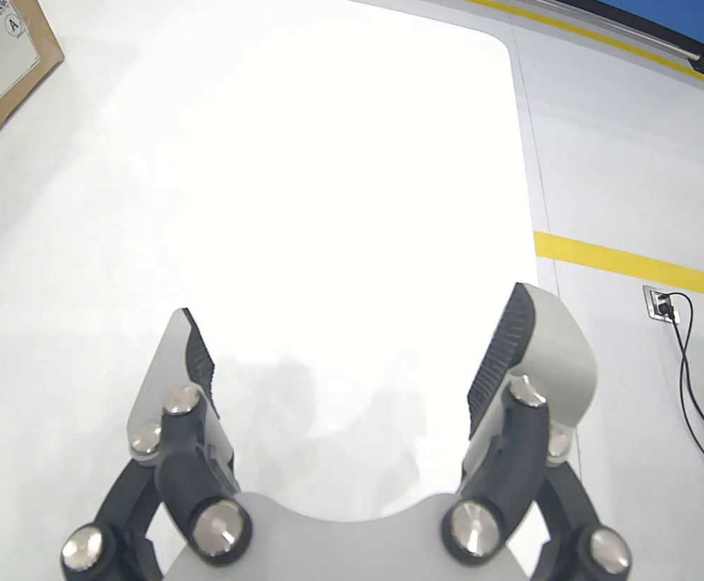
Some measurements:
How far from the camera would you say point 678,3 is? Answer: 59.8 in
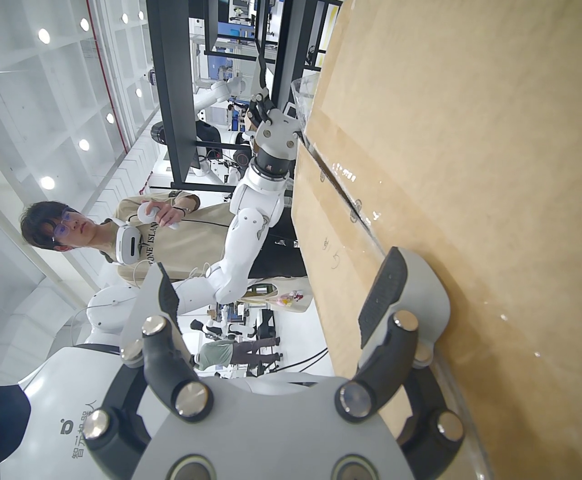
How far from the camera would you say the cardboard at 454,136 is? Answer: 3.3 in
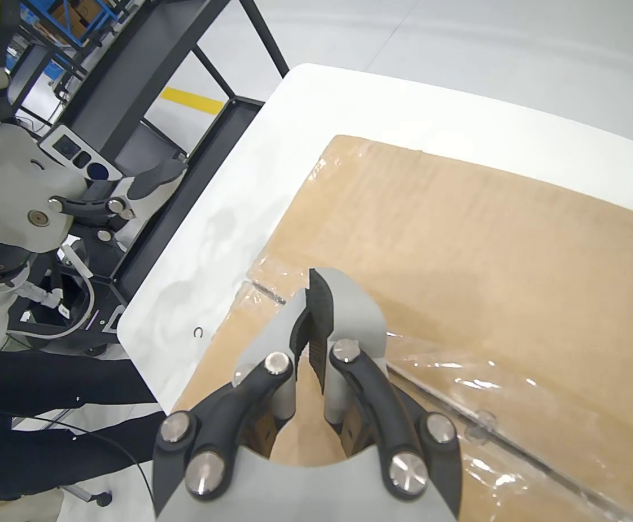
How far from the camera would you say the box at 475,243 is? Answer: 5.5 in
